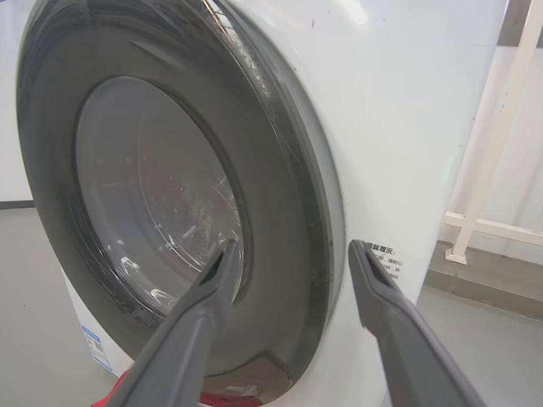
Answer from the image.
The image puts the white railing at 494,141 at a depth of 89 cm.
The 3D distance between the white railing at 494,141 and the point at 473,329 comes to 62 cm.
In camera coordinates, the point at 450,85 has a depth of 17 cm.
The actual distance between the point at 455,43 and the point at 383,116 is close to 5 cm.
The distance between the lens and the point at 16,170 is 151 cm.
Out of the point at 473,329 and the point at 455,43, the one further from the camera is the point at 473,329.
